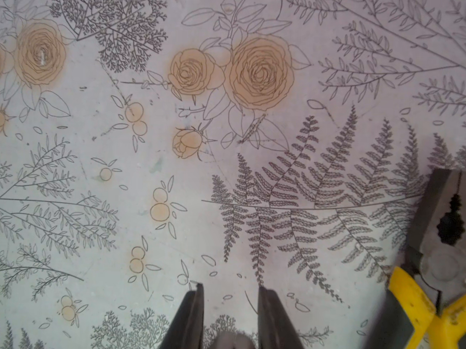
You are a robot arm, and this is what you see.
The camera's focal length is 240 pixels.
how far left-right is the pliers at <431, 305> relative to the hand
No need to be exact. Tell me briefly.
Close to 96 mm right.
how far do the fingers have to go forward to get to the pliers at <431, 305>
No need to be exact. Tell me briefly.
Roughly 14 mm.
